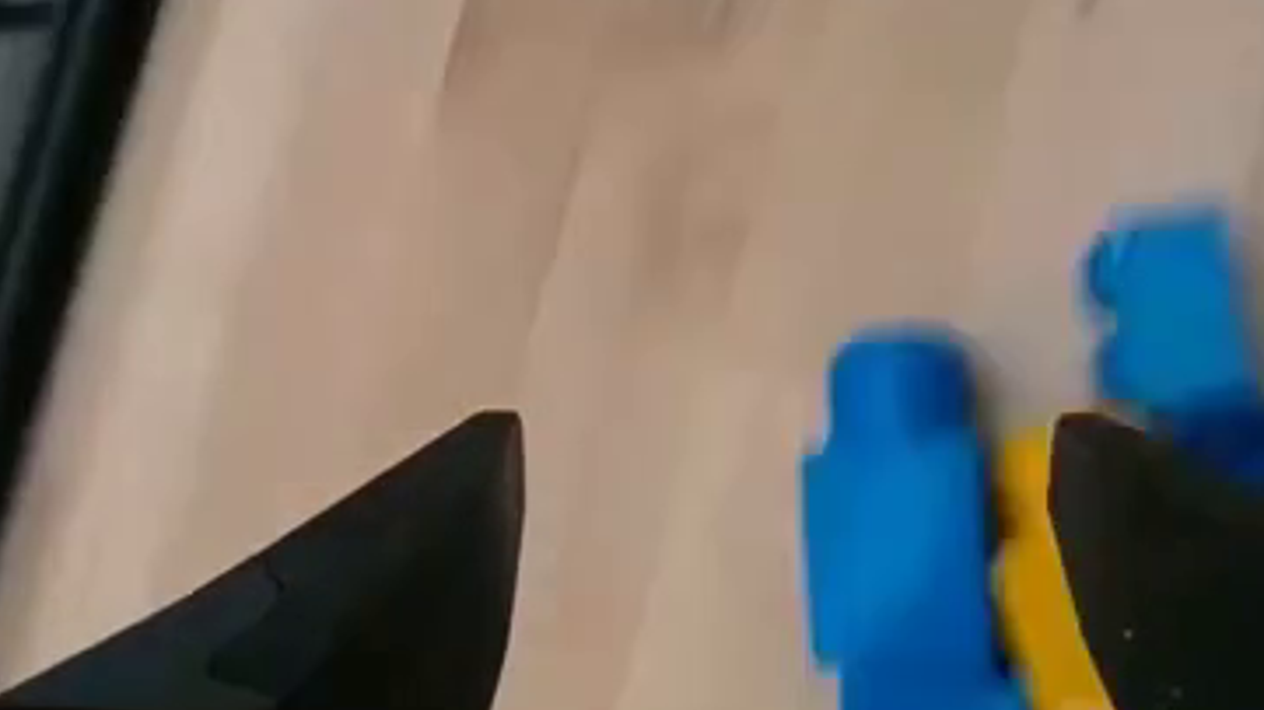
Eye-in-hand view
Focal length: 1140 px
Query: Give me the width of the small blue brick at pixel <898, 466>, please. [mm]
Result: 32mm
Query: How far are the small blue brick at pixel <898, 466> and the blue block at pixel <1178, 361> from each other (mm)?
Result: 48mm
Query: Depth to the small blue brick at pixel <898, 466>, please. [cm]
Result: 19.2cm
